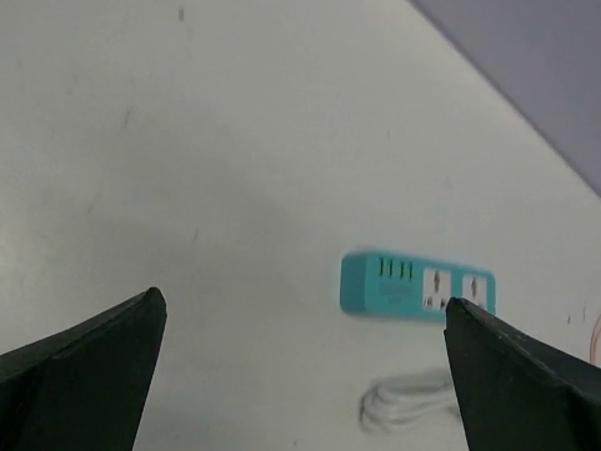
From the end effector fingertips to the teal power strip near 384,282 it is 0.232m.
